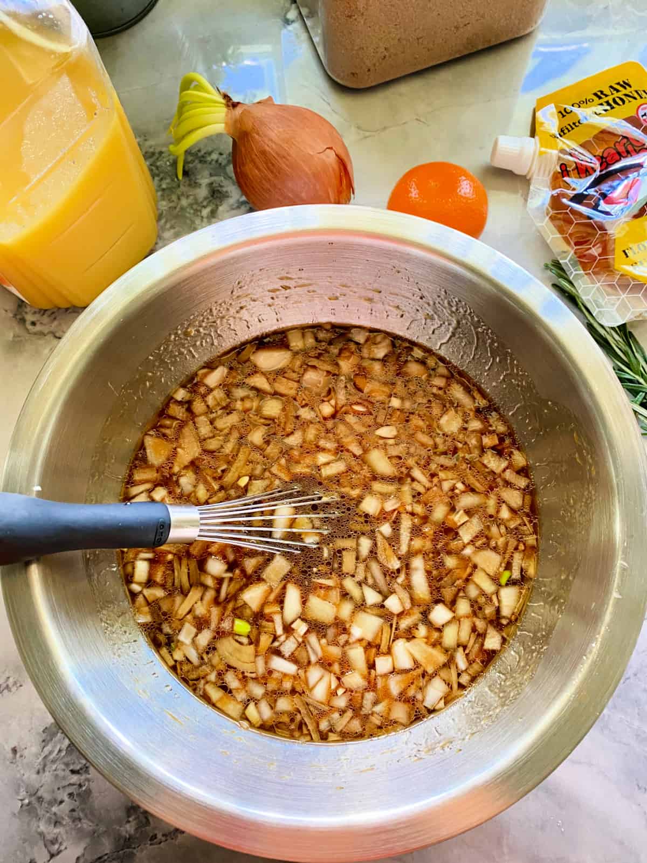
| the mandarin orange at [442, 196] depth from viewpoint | 62.3 centimeters |
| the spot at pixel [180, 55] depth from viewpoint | 70.0 centimeters |
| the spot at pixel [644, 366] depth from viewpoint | 62.8 centimeters |
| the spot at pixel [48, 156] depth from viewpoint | 55.2 centimeters |
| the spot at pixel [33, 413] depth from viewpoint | 54.0 centimeters |
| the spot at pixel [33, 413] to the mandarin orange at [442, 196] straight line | 28.1 centimeters |
